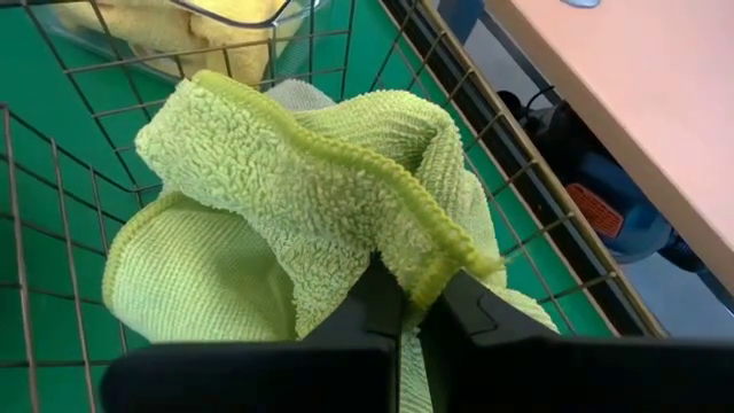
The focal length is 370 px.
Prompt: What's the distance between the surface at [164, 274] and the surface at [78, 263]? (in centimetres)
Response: Straight line: 15.3 centimetres.

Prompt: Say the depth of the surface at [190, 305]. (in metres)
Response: Depth: 0.122 metres.

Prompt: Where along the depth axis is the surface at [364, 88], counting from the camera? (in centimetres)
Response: About 33.1 centimetres.

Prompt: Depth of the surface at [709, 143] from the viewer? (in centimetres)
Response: The depth is 39.0 centimetres.

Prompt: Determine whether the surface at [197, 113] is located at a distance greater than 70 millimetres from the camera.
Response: yep

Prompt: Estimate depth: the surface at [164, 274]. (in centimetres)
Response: It's roughly 12.3 centimetres from the lens.

